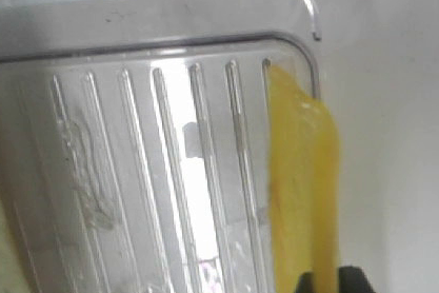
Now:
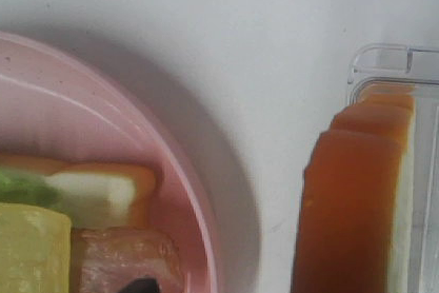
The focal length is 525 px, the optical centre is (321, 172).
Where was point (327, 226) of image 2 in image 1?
moved
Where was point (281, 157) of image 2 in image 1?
out of view
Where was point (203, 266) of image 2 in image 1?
out of view
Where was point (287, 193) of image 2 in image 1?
out of view
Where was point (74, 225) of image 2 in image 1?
out of view
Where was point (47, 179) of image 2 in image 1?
out of view
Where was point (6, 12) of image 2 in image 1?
out of view
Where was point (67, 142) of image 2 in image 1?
out of view
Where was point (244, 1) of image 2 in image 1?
out of view
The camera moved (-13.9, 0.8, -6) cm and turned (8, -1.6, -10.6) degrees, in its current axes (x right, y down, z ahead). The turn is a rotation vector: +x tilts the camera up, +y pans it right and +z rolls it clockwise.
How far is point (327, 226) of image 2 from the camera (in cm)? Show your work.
Match in image 1: it moved, so can't triangulate
Depth by eye: about 10.1 cm
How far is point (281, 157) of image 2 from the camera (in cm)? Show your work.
Match in image 1: out of view, so can't triangulate
Depth by eye: about 24.2 cm
